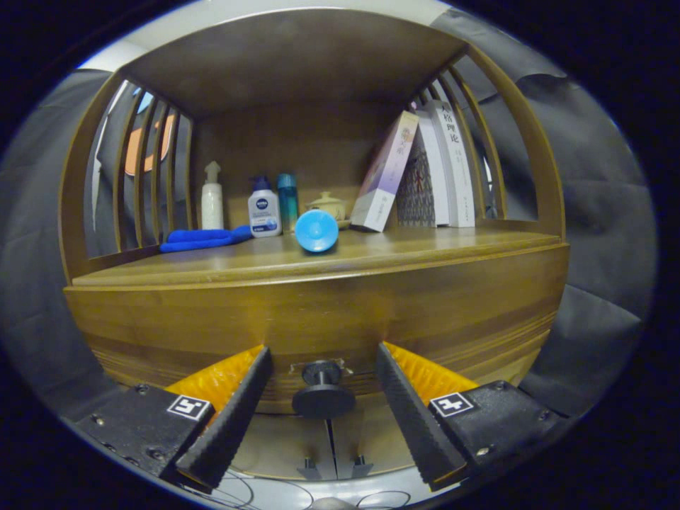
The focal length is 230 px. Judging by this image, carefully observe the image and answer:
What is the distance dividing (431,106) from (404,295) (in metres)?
0.426

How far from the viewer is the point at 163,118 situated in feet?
0.927

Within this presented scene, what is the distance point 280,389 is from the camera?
5.62 inches

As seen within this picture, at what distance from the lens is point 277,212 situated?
462 millimetres

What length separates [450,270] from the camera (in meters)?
0.140

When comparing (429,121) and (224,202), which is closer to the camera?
(429,121)

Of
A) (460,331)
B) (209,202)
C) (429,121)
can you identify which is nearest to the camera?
(460,331)

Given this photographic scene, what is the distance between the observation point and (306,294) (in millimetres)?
131

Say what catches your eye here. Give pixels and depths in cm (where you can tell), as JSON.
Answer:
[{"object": "lotion bottle", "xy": [263, 209], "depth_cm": 45.0}, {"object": "small lidded pot", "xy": [328, 205], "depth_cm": 49.4}, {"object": "countertop", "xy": [422, 248]}, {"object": "white spray bottle", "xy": [212, 198], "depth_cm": 43.7}, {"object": "blue cloth", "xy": [201, 239], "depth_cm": 34.3}, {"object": "dark round knob", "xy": [323, 395], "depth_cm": 10.2}]

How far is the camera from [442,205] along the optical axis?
1.192 feet

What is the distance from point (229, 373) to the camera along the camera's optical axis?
0.097 m

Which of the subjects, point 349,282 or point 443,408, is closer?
point 443,408

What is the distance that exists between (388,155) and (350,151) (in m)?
0.213

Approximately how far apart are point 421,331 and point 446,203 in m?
0.301

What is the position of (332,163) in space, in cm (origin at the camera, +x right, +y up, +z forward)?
(-1.5, 26.4, 53.5)

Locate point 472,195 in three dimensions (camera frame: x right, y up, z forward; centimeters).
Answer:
(23.3, 11.7, 33.5)

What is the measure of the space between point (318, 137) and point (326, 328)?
0.557 metres

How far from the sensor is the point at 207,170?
1.441ft
